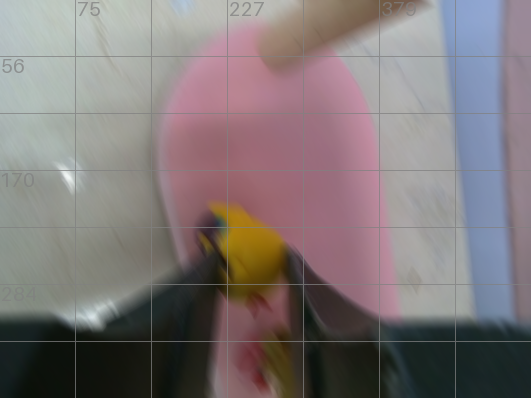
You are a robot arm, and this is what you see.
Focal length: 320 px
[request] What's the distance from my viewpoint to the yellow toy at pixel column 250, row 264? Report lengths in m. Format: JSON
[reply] {"estimate_m": 0.136}
